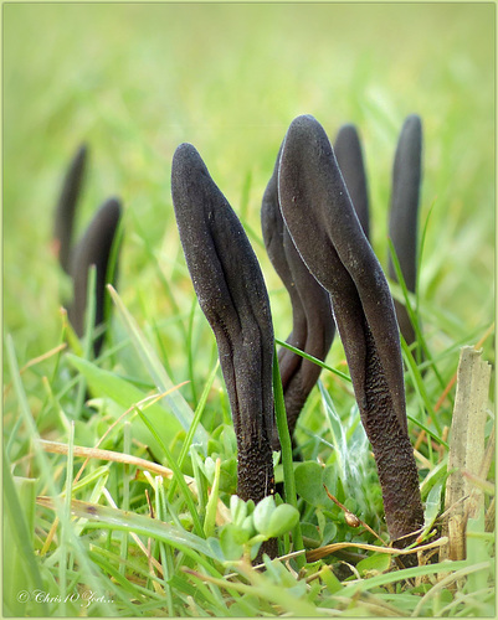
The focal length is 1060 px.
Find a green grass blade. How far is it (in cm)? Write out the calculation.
Pixel: (286, 453)
Opposite edges: (276, 349), (301, 567)
Apparent size = √((301 - 276)² + (567 - 349)²) = 219 px
Real size ≈ 2.6 cm
Distance from the camera = focal length × real size / apparent size = 1060 × 2.6 / 219 = 12.6 cm
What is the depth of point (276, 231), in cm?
13.8
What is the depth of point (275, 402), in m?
0.128
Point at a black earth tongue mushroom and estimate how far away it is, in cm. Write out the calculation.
Pixel: (353, 313)
Opposite edges: (297, 119), (412, 562)
Apparent size = √((412 - 297)² + (562 - 119)²) = 458 px
Real size ≈ 5.2 cm
Distance from the camera = focal length × real size / apparent size = 1060 × 5.2 / 458 = 12.0 cm
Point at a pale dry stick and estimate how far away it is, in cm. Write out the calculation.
Pixel: (466, 445)
Opposite edges: (453, 559), (473, 349)
Apparent size = √((473 - 453)² + (559 - 349)²) = 211 px
Real size ≈ 2.5 cm
Distance from the camera = focal length × real size / apparent size = 1060 × 2.5 / 211 = 12.6 cm
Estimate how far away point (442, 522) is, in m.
0.127
